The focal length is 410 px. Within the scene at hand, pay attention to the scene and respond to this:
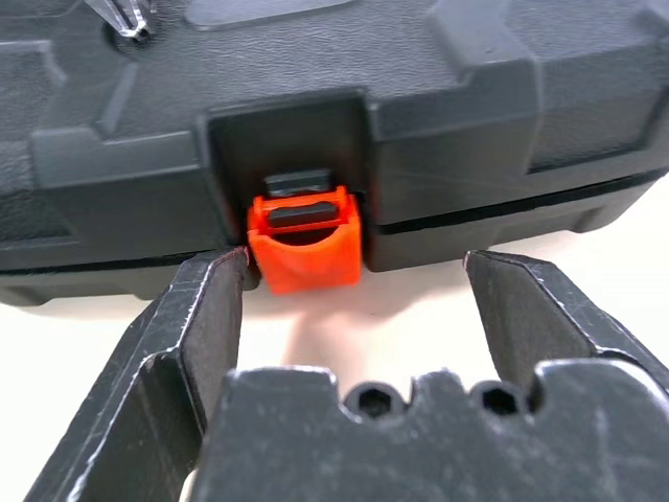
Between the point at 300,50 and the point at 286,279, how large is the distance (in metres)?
0.06

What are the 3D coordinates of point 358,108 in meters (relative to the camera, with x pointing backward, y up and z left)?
(-0.085, 0.029, -0.006)

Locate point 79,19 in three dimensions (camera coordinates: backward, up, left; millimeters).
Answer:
(-116, 65, 71)

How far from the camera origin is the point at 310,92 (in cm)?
8.5

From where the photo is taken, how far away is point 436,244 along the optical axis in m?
0.12

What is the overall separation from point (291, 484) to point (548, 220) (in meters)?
0.11

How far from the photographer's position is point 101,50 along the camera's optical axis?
10.5cm

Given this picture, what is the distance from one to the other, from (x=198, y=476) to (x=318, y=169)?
69mm

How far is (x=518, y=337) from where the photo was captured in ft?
0.26

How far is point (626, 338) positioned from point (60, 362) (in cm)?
14.3

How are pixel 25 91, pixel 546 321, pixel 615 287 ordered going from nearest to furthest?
pixel 546 321 → pixel 25 91 → pixel 615 287

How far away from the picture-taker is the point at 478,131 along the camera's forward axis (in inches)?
3.28

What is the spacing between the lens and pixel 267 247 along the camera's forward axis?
98mm

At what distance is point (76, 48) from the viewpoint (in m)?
0.11

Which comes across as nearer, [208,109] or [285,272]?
[208,109]

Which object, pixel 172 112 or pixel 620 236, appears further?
pixel 620 236

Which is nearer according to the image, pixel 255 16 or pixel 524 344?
pixel 524 344

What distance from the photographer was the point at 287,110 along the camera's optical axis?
0.278 ft

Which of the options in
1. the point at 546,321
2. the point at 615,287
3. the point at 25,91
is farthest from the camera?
the point at 615,287

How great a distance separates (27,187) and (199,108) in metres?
0.04

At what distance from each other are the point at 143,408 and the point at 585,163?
0.10m

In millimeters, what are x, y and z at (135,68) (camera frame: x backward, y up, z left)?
(-99, 43, 47)

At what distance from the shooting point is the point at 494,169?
3.63 inches
